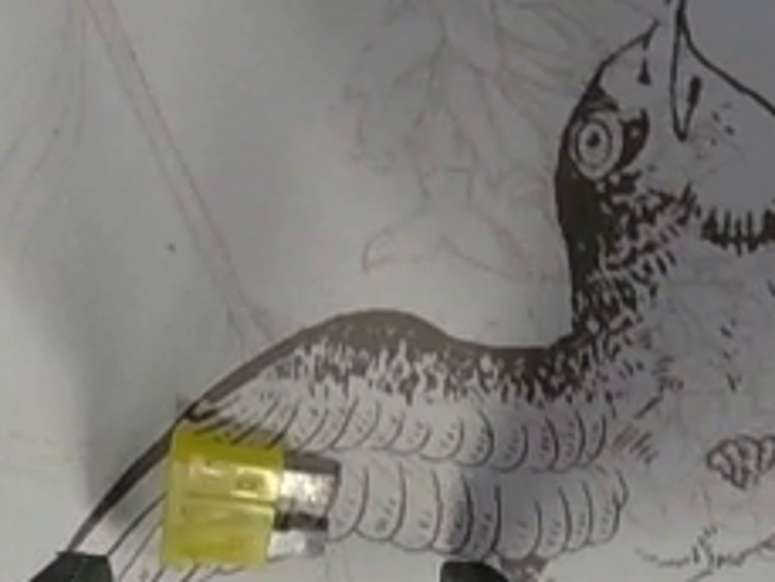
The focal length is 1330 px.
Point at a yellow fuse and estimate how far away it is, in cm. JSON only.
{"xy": [241, 502], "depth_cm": 14.7}
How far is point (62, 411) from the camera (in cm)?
14.5
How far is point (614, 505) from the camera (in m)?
0.146
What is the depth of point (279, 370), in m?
0.138
